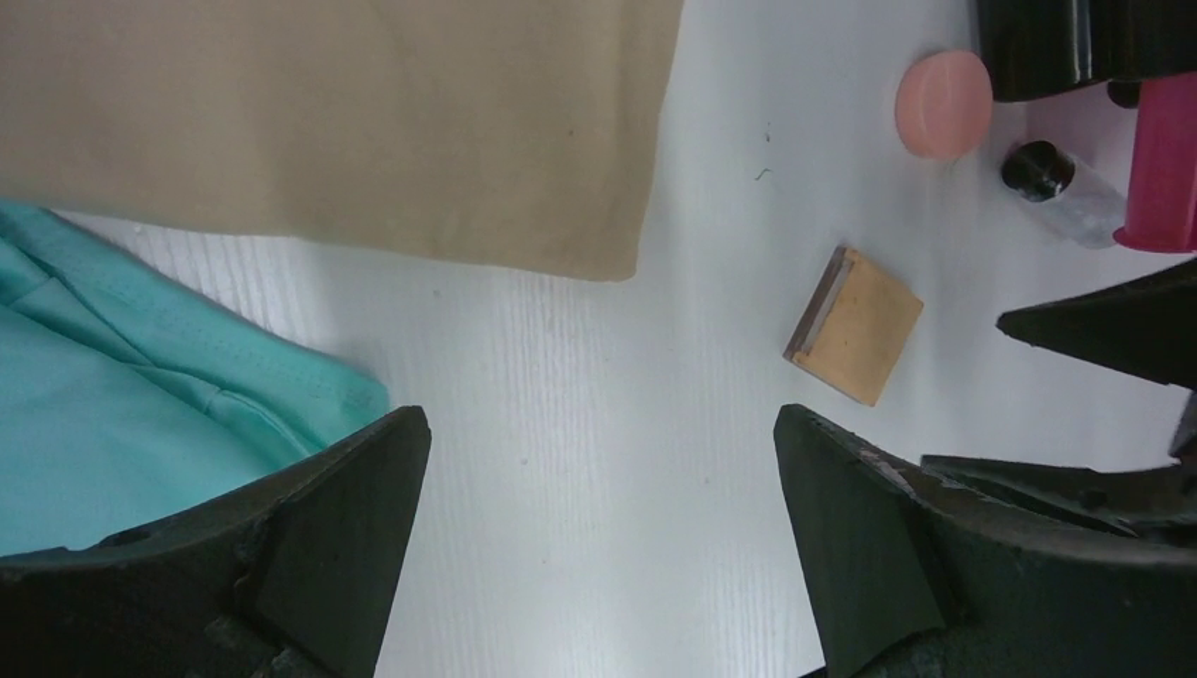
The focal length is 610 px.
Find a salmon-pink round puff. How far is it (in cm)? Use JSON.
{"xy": [943, 102], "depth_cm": 31.6}
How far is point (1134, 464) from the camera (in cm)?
49.1
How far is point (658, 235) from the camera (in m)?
0.284
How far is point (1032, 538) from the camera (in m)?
0.068
